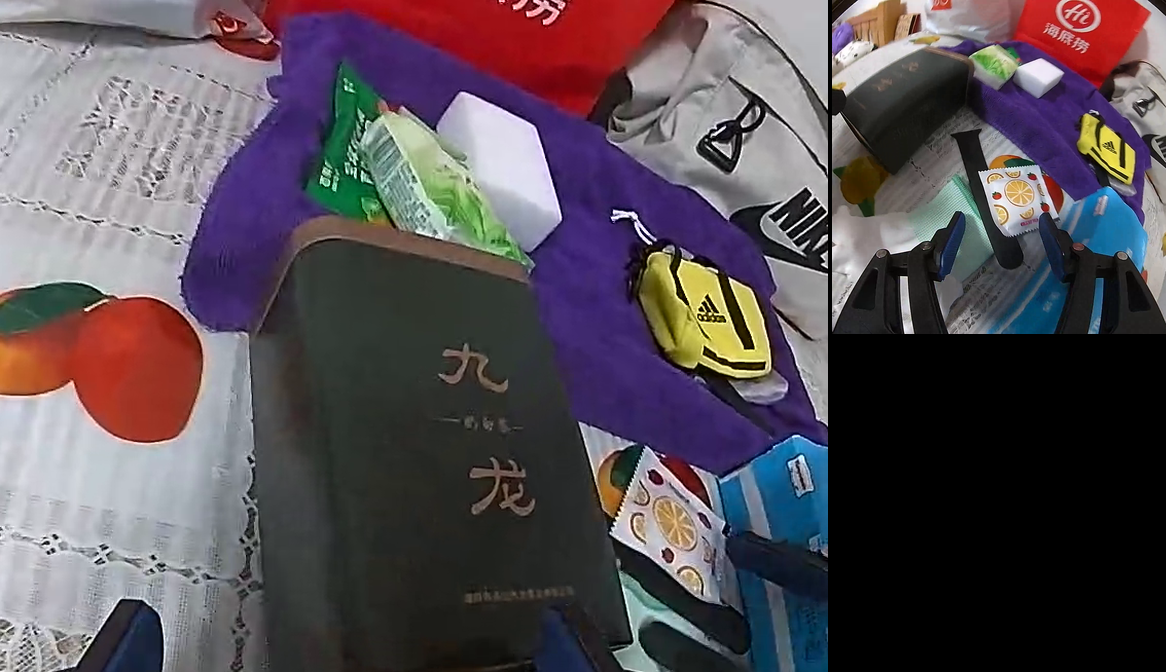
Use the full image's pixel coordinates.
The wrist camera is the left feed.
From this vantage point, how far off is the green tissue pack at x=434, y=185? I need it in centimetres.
Roughly 22.9 cm.
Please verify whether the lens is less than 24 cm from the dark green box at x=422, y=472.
yes
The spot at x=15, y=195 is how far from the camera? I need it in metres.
0.199 m, roughly.
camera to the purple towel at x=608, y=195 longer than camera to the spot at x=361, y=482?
yes
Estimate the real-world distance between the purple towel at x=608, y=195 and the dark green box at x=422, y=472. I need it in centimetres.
Around 30.3 cm, point to point.
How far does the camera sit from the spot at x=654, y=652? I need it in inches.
I'd say 8.0 in.
